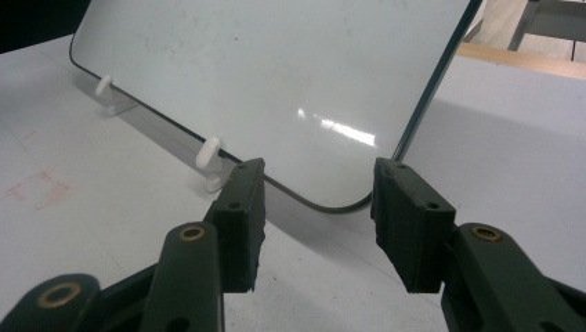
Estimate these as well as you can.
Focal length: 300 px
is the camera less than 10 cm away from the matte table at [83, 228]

No

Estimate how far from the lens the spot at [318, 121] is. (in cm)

~17.3 cm

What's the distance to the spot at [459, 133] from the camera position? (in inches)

~9.8 in

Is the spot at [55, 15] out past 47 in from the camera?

No

